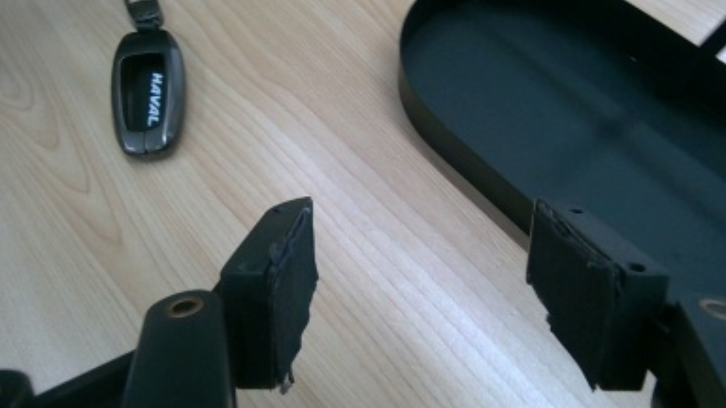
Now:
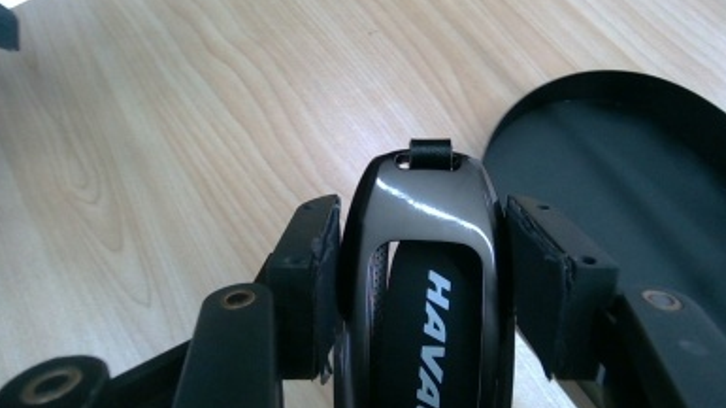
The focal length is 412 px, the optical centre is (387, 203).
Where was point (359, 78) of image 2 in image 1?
out of view
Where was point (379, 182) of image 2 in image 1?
moved
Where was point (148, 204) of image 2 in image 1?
[85, 106]
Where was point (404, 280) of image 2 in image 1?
moved
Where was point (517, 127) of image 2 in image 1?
[434, 22]
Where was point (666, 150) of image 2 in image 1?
[562, 33]
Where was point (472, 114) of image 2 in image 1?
[393, 16]
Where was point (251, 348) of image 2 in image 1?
on the gripper
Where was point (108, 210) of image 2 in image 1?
[43, 114]
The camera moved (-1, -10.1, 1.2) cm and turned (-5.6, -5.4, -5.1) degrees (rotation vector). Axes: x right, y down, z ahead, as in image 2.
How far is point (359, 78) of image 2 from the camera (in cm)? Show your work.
Same point in image 1: out of view, so can't triangulate
Depth by eye ≈ 27.3 cm
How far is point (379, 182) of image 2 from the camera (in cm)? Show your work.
Same point in image 1: it moved, so can't triangulate
Depth by eye ≈ 9.3 cm
